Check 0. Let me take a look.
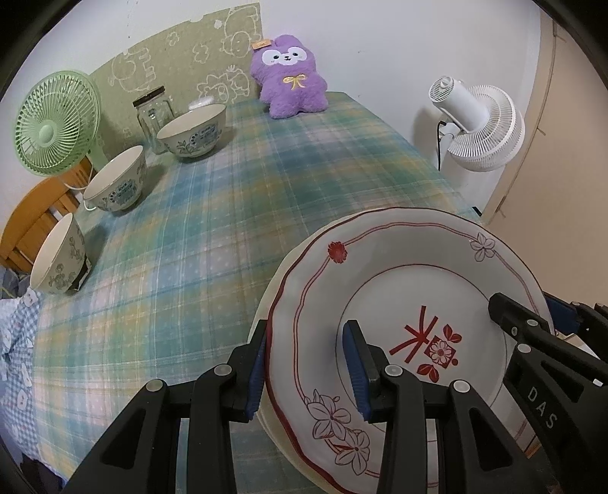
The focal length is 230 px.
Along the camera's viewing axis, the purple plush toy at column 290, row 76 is 34cm out.
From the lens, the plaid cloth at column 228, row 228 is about 24cm away.
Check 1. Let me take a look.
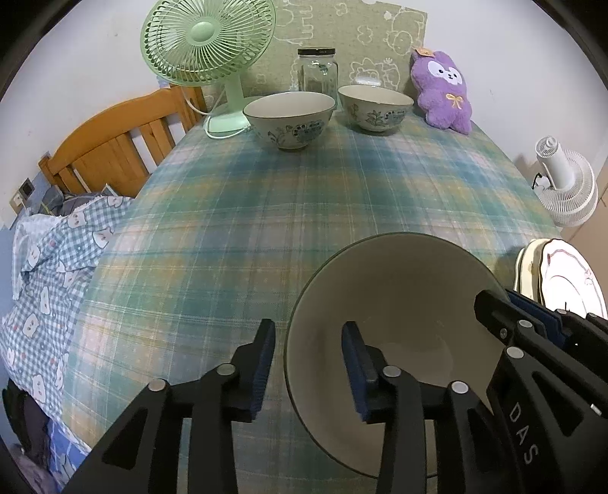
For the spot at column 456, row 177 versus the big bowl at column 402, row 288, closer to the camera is the big bowl at column 402, row 288.
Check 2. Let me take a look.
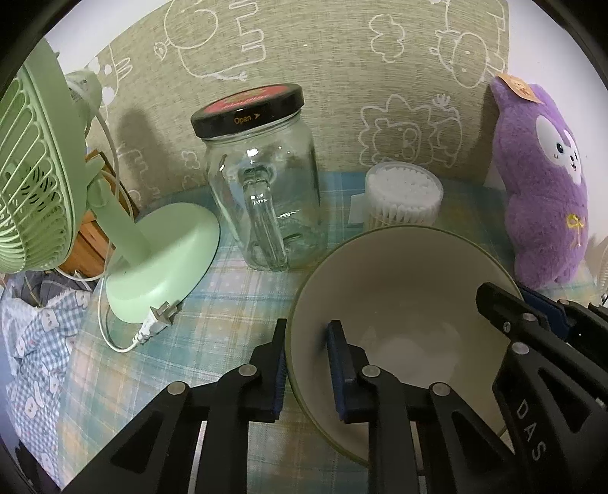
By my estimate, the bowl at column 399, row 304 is 14cm from the camera.
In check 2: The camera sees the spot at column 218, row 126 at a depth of 10cm.
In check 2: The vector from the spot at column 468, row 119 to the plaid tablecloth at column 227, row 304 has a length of 32cm.
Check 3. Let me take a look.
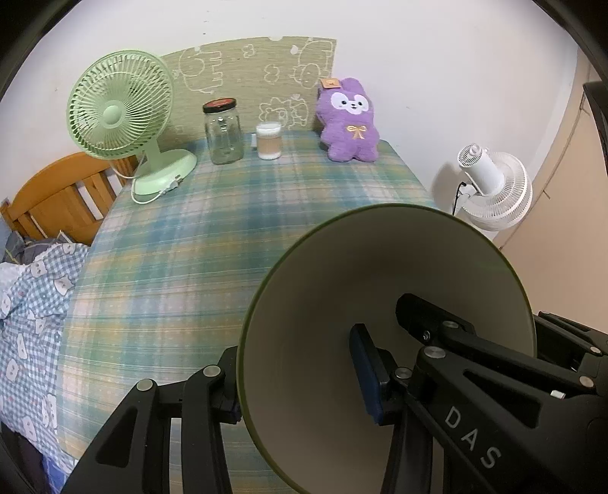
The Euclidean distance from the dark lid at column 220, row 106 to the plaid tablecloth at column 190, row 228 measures 25cm.
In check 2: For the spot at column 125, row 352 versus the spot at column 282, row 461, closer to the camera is the spot at column 282, row 461.
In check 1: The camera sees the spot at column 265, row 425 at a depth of 13cm.
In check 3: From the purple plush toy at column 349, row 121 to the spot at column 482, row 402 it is 53cm.
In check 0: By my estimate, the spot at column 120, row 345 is 17cm from the camera.
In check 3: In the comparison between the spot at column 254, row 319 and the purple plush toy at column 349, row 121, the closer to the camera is the spot at column 254, row 319.
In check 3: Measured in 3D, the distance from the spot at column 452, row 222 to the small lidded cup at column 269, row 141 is 45cm.
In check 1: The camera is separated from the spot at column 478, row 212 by 23cm.
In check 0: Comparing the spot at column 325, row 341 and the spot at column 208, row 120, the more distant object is the spot at column 208, row 120.
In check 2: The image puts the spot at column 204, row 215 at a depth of 25cm.
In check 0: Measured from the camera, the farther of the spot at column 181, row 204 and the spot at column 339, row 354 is the spot at column 181, row 204.
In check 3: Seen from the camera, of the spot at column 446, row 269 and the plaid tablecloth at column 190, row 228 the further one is the plaid tablecloth at column 190, row 228.
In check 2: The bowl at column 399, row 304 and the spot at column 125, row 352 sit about 25cm from each other.
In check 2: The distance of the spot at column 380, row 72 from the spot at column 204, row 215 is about 25cm.
